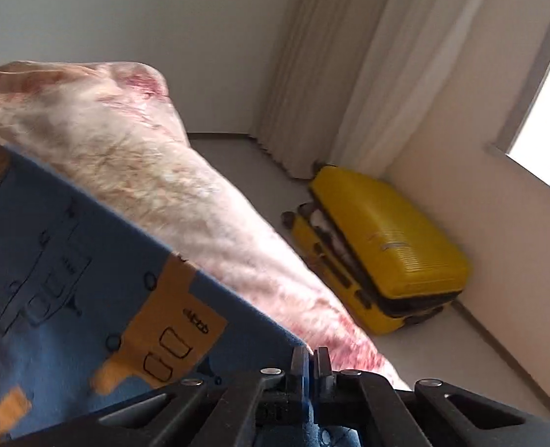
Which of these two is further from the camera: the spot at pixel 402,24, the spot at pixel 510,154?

spot at pixel 402,24

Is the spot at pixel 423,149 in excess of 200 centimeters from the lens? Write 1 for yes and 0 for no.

0

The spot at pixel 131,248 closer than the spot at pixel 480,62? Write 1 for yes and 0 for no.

1

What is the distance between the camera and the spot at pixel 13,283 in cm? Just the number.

17.2

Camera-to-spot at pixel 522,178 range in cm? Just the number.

104.3

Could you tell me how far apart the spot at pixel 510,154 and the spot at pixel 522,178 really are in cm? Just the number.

11.0

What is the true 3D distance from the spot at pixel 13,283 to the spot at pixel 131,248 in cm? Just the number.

8.7

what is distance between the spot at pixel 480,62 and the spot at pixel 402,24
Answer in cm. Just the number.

35.4

